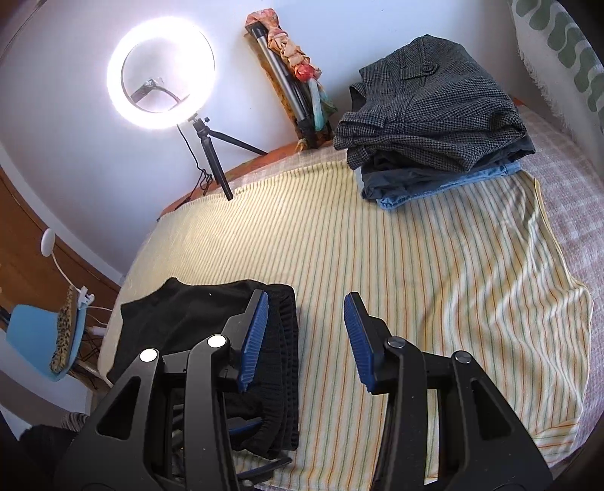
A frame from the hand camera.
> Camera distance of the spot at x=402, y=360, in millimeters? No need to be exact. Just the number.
66
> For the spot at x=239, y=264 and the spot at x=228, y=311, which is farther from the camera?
spot at x=239, y=264
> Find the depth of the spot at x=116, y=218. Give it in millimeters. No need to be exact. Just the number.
808
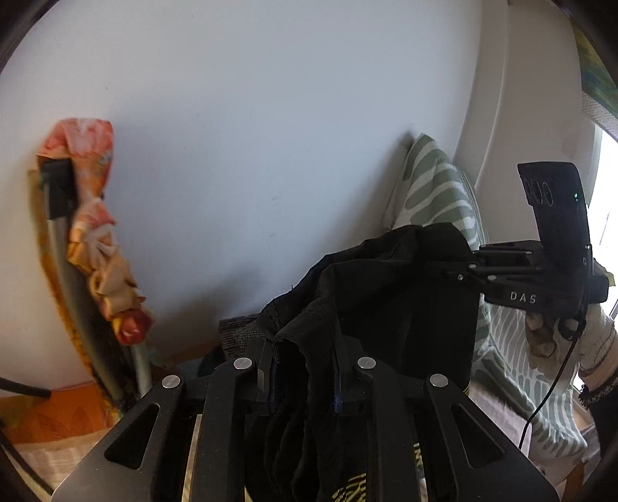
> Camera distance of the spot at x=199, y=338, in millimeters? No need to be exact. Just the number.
352
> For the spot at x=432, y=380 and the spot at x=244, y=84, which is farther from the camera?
spot at x=244, y=84
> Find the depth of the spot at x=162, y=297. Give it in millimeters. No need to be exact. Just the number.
273
